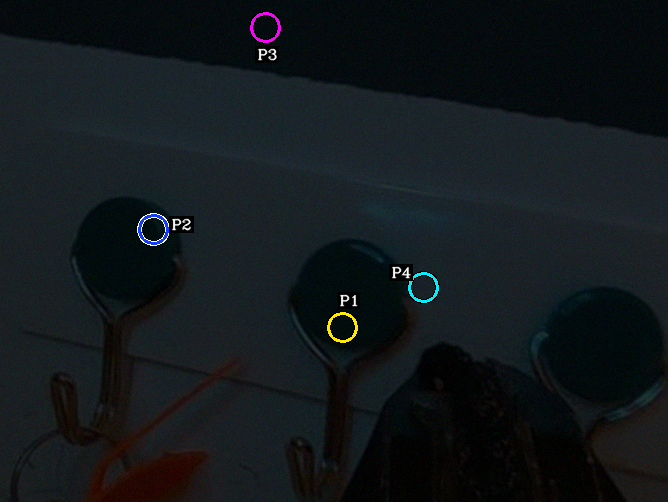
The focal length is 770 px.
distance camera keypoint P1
5.3 inches

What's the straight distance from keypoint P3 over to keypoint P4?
2.3 inches

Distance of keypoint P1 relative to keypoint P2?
1.6 inches

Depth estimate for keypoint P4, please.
5.3 inches

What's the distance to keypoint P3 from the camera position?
5.9 inches

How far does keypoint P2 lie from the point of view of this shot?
5.7 inches

